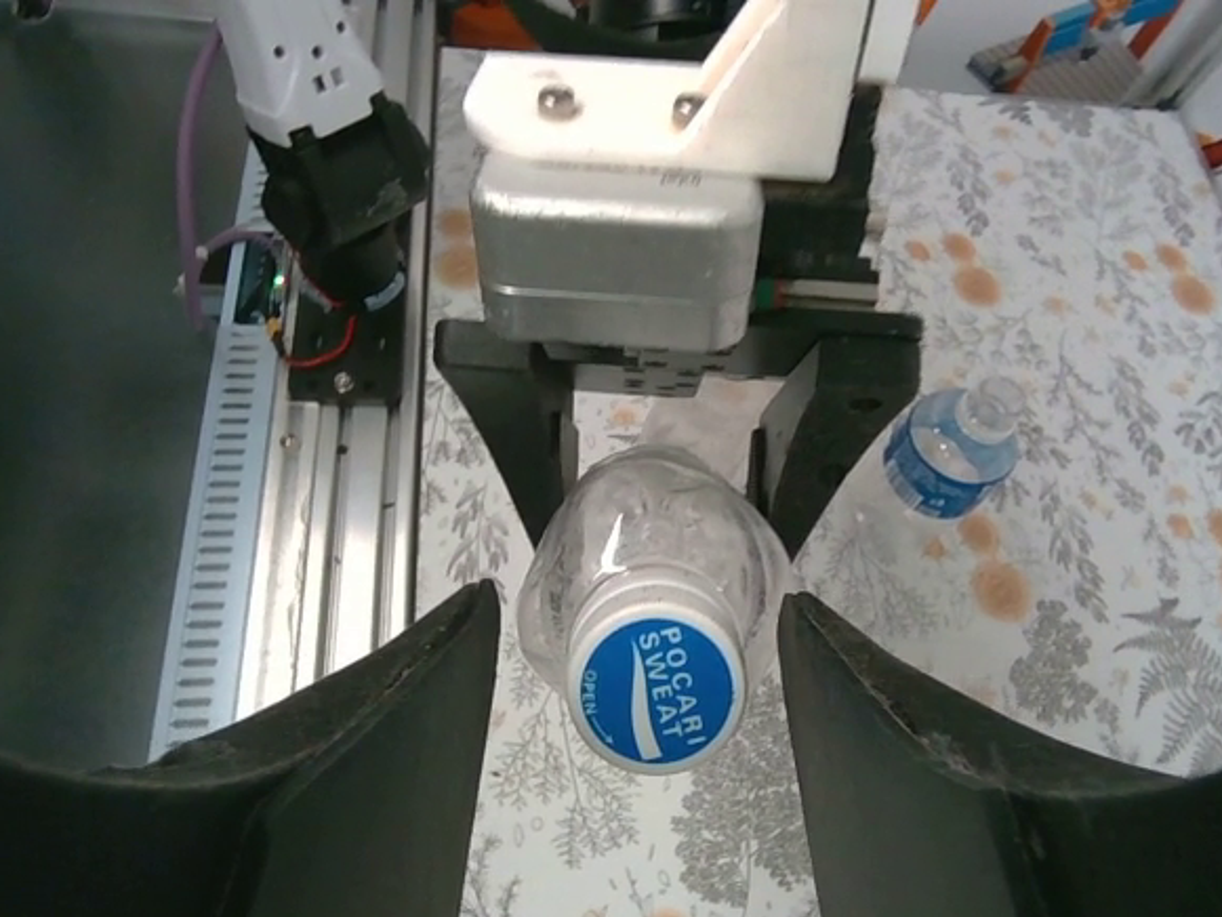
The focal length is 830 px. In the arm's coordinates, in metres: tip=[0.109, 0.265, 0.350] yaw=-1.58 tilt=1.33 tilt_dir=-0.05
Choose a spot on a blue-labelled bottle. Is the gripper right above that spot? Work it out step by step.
Blue-labelled bottle: at (655, 587)
Going straight down, the gripper lands at: (638, 607)
Error right in the image ≈ 0.001 m
Error up in the image ≈ -0.001 m
Image right, in the arm's axes = (cos(yaw), sin(yaw)) = (cos(-1.58), sin(-1.58)) = (-0.009, -1.000)
Image up, in the arm's axes = (-sin(yaw), cos(yaw)) = (1.000, -0.009)
Move = error right × image right + error up × image up = 0.001 × (-0.009, -1.000) + (-0.001) × (1.000, -0.009) = (-0.001, -0.001) m
Goal = tip + move = (0.109, 0.265) + (-0.001, -0.001) = (0.108, 0.264) m
Length of the move = √((-0.001)² + (-0.001)²) = 0.001 m
Lined up (within 0.02 m)? 0.001 < 0.02, so yes
